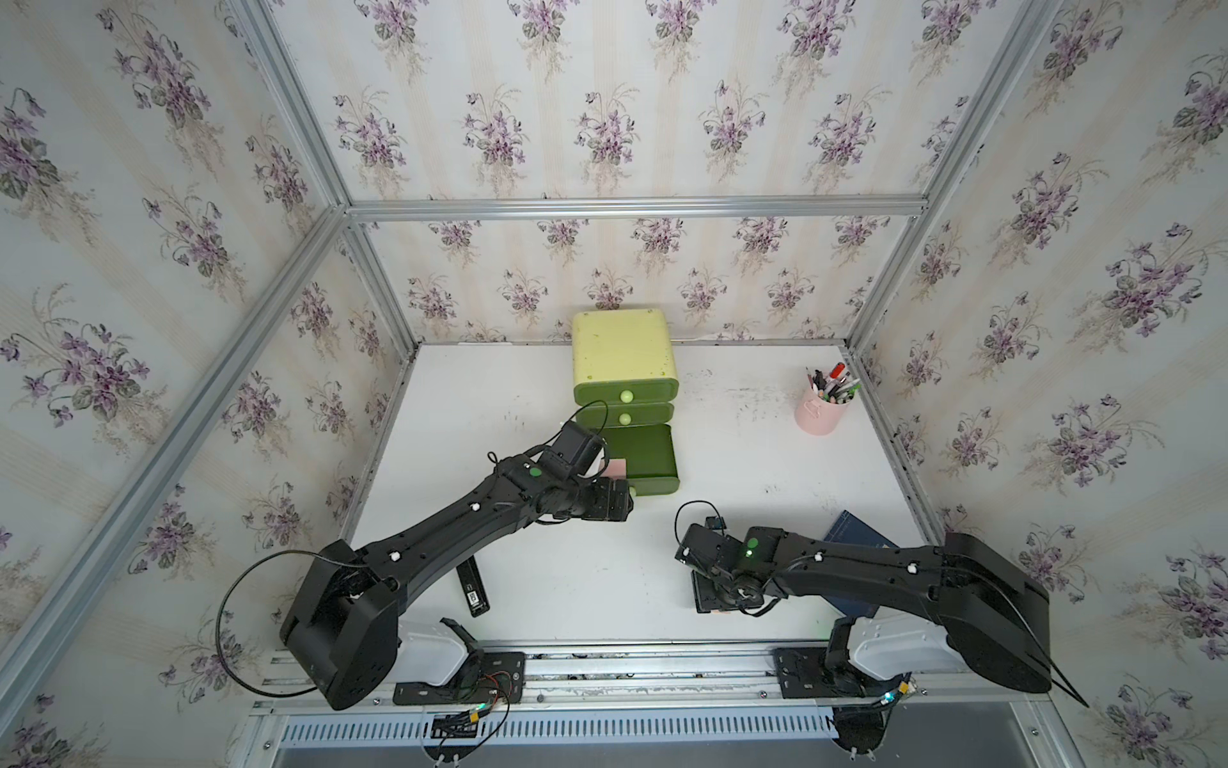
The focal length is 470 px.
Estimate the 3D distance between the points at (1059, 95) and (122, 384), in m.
1.35
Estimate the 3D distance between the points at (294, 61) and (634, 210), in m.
0.63
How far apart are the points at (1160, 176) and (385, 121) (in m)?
1.17
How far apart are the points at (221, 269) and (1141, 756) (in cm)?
143.8
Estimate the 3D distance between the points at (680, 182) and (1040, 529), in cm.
88.4
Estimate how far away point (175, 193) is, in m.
0.61
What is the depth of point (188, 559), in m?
0.63
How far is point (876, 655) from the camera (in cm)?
59.4
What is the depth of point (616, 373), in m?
0.87
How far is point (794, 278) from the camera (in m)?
1.14
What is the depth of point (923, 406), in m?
1.04
